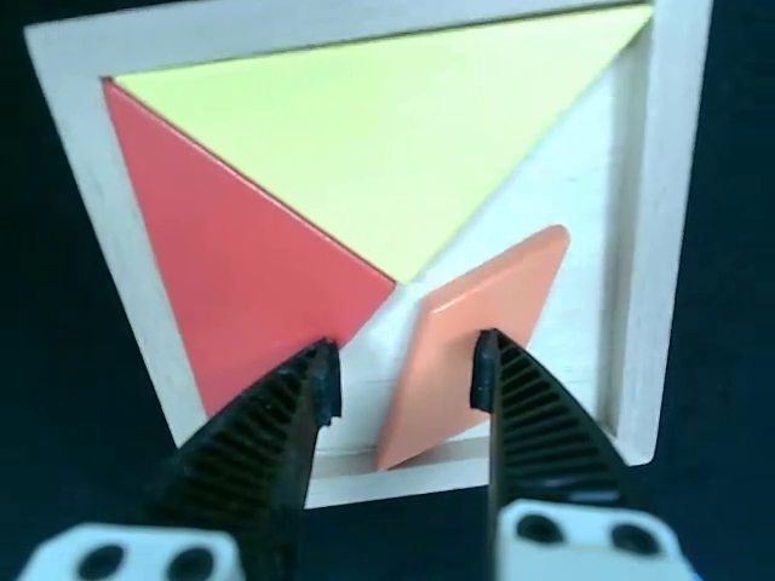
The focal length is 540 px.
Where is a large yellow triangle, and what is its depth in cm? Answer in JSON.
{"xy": [383, 138], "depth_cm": 11.4}
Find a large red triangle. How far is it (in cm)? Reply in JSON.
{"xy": [259, 285], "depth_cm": 12.7}
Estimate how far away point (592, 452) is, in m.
0.091
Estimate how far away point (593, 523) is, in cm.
7.5
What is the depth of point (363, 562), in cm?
17.1
